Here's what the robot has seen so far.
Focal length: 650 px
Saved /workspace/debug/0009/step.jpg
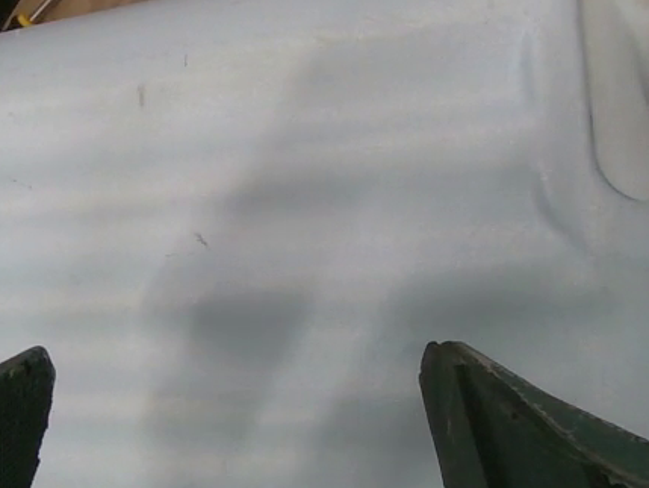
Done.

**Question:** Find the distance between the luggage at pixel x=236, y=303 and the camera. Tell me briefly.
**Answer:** Maybe 7.0 in.

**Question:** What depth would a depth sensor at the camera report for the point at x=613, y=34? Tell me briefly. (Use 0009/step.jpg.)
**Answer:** 5.8 in, roughly.

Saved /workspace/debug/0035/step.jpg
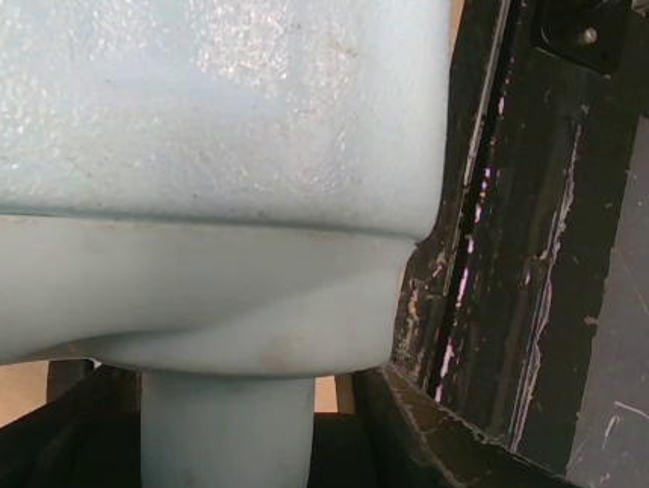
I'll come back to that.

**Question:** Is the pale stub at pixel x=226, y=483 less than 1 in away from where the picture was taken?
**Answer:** No.

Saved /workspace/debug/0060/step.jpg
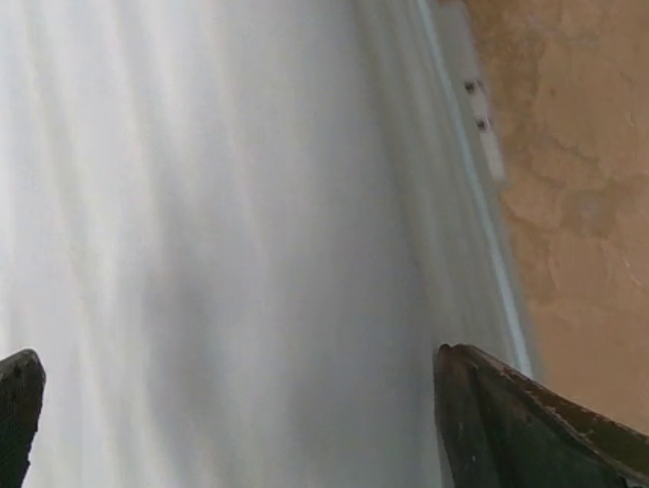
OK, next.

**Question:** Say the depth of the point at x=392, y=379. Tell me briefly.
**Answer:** Roughly 6.2 in.

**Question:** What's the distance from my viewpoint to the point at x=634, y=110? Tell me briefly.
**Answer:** Maybe 13.6 in.

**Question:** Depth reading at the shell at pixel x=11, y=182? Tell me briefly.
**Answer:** The depth is 7.7 in.

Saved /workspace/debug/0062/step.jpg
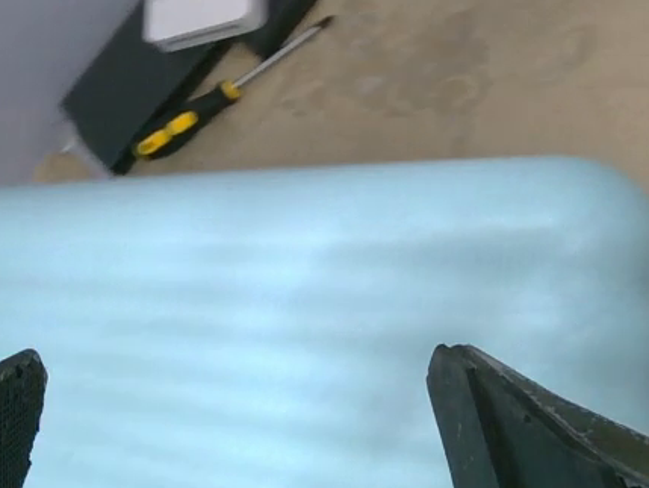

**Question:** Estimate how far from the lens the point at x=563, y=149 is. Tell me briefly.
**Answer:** It's 17.4 in away.

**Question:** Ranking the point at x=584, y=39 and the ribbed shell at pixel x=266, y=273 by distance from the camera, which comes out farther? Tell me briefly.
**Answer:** The point at x=584, y=39 is further away.

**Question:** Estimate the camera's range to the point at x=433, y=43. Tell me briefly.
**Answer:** Depth: 19.4 in.

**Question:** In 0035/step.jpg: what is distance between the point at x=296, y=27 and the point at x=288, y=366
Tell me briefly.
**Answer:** About 1.6 in, straight-line.

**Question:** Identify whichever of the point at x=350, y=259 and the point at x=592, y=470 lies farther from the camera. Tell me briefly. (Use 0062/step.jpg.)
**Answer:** The point at x=350, y=259 lies farther out.

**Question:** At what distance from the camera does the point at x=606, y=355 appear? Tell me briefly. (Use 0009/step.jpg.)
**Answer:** That's 5.9 in.

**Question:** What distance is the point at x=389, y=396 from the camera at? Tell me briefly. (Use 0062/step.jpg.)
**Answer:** It's about 8.5 in away.

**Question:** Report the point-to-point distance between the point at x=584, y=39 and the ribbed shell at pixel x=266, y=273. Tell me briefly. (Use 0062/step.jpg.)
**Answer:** Roughly 12.6 in.

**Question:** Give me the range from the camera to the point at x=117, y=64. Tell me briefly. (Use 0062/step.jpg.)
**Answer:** 23.2 in or so.

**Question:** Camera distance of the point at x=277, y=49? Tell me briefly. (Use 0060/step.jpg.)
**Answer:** Around 6.5 in.

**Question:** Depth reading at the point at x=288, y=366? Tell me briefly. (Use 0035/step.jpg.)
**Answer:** About 3.2 in from the camera.

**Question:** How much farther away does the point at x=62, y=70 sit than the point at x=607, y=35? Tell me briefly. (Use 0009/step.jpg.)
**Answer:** My estimate is 1.6 in.

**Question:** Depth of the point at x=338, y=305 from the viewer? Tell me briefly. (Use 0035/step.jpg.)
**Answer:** I'd say 3.2 in.

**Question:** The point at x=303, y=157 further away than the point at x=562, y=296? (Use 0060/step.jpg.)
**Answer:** No.

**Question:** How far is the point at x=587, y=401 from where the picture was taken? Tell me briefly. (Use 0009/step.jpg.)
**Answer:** Approximately 6.0 in.

